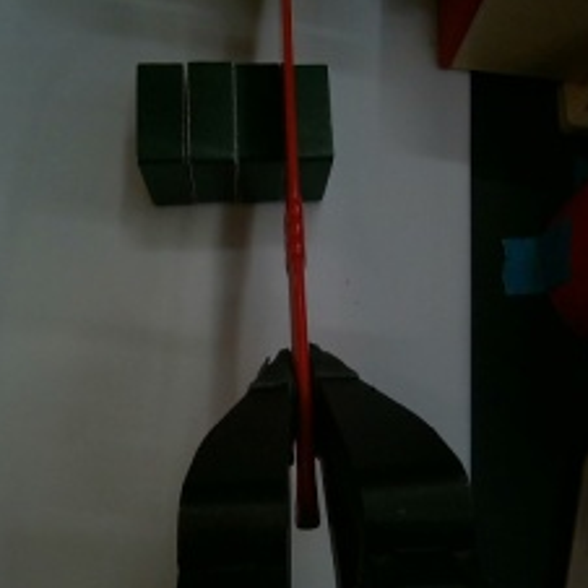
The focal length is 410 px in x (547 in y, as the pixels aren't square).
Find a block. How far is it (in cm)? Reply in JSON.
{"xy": [162, 144], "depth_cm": 18.3}
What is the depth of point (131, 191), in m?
0.222
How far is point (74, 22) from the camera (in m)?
0.234
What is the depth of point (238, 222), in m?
0.224
